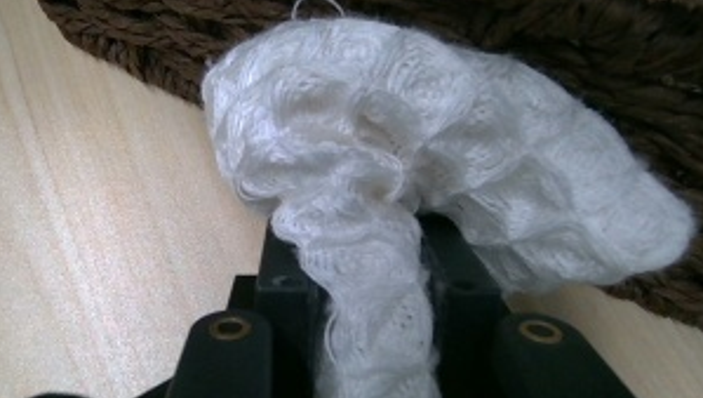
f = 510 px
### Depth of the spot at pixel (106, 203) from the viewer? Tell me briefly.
12.1 centimeters, roughly.

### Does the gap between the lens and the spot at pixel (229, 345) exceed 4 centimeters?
Yes.

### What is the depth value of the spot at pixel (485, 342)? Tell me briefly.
I'd say 7.5 centimeters.

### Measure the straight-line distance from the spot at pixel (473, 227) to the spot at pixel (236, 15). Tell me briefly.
Just about 5.8 centimeters.

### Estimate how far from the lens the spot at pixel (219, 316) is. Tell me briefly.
7.2 centimeters.

